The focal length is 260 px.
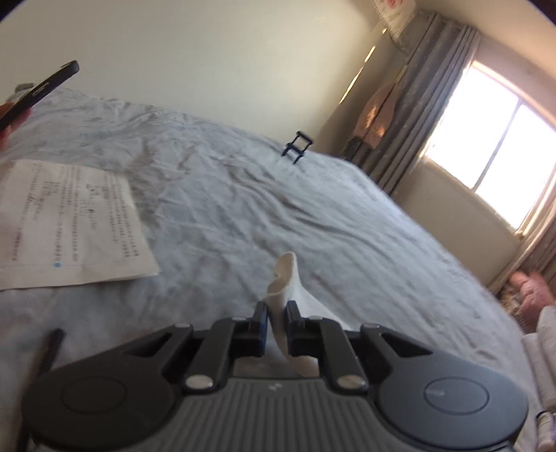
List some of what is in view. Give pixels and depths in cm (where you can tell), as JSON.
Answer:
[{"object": "printed paper sheet", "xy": [66, 223], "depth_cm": 17.1}, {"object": "long sleeve", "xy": [286, 278]}]

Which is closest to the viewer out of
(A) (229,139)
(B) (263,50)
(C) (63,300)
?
(C) (63,300)

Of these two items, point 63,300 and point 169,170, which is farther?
point 169,170

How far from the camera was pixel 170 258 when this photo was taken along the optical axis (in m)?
0.225

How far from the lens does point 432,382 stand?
5.4cm

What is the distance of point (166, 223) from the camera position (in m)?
0.258

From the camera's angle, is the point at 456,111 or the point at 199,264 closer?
the point at 199,264

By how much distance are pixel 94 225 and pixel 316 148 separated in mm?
2328

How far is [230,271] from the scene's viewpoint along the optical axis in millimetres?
256

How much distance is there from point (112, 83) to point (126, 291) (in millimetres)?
1261

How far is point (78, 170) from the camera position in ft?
0.767

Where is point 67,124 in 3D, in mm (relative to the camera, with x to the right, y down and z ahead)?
(-350, -204, 299)

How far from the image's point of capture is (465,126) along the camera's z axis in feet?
5.920

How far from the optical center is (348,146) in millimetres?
2317

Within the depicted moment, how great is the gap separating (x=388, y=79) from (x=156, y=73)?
216.5 centimetres

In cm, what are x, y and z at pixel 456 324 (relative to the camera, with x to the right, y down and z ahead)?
(40.4, 17.7, 45.6)

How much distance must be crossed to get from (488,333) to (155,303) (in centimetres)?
82.8

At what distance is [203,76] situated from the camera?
1.174 m
